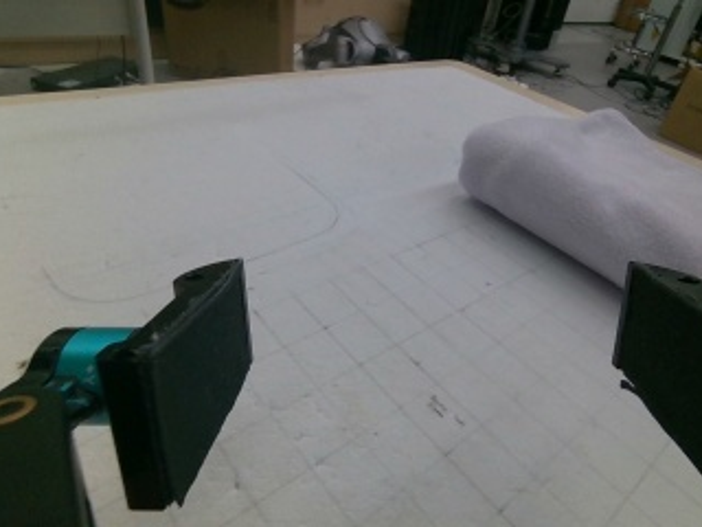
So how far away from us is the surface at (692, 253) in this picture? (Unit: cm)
20.3
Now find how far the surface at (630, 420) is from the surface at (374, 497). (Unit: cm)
10.7
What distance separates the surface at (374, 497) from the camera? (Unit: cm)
14.6
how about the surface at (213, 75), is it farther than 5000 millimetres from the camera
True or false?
false
